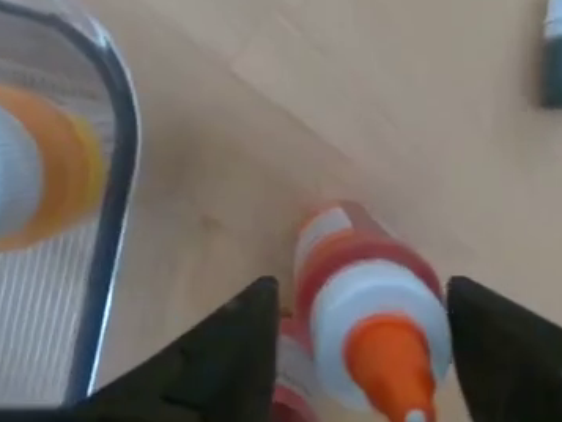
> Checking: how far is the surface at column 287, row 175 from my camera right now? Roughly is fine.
183 millimetres
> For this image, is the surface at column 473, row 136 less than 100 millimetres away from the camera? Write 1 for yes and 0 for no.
0
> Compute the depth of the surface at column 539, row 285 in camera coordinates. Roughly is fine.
184 millimetres
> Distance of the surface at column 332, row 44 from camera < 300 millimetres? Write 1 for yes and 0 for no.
1
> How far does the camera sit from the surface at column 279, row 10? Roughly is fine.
175 millimetres
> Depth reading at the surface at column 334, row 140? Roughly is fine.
180 millimetres
